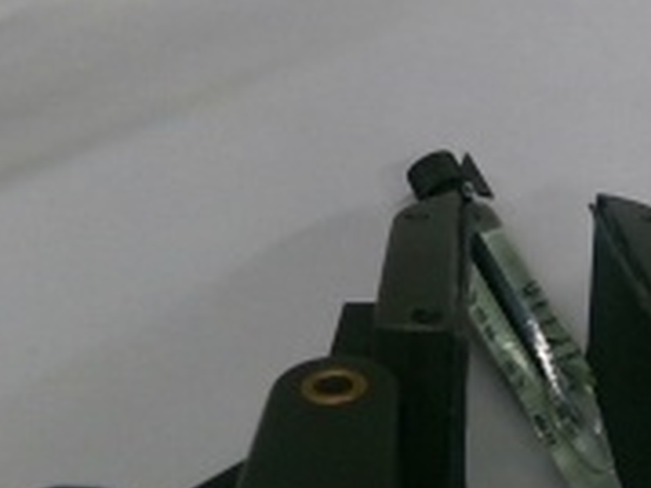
Question: How far does the black cap at (438, 176) sit from the point at (561, 380)?
[1] 0.9 inches
[2] 1.6 inches
Answer: 2

Question: Find the depth of the black cap at (438, 176).
[1] 1.1 inches
[2] 0.5 inches
[3] 4.7 inches
[4] 2.3 inches
Answer: 3

Question: Is the point at (350, 369) nearer the camera than the point at (561, 380) is?
[1] No
[2] Yes
Answer: 2

Question: Length of the straight line joining the point at (150, 355) and the point at (350, 369)?
[1] 4.9 inches
[2] 3.1 inches
[3] 1.3 inches
[4] 2.0 inches
Answer: 4

Question: Okay, the point at (201, 158) versus the point at (576, 406): which one's closer to the camera?
[1] the point at (201, 158)
[2] the point at (576, 406)
Answer: 2

Question: What's the 3D distance the point at (16, 467) to the point at (201, 158)?
[1] 2.0 inches
[2] 8.5 inches
[3] 4.1 inches
[4] 0.9 inches
Answer: 1

Question: How far away from the viewer does the point at (150, 355) sit?
[1] 1.2 inches
[2] 4.5 inches
[3] 2.3 inches
Answer: 2

